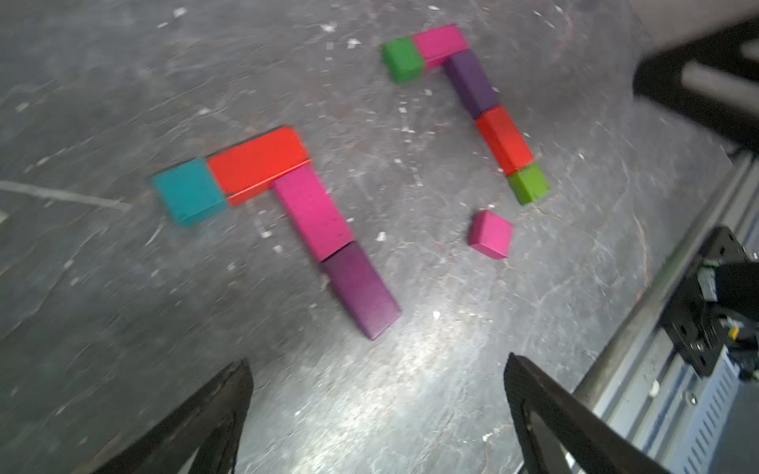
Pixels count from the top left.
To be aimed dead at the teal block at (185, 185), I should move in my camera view up.
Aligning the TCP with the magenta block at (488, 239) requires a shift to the right.
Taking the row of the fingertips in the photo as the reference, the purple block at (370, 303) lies above it.
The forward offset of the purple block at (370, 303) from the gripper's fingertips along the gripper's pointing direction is 79 mm.
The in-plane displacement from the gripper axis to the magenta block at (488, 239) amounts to 93 mm right and 22 mm down.
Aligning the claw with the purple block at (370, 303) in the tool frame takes 6 mm left and 39 mm down.
